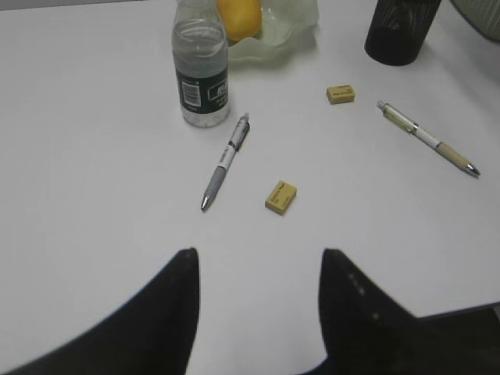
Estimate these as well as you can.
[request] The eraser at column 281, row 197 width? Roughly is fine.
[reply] The true width of the eraser at column 281, row 197 is 2 cm.
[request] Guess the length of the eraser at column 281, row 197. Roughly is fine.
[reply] The estimate for the length of the eraser at column 281, row 197 is 3 cm.
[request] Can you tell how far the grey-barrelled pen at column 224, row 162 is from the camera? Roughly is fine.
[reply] The grey-barrelled pen at column 224, row 162 has a depth from the camera of 43 cm.
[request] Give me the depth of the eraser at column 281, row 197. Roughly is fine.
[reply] The eraser at column 281, row 197 appears at a camera distance of 40 cm.
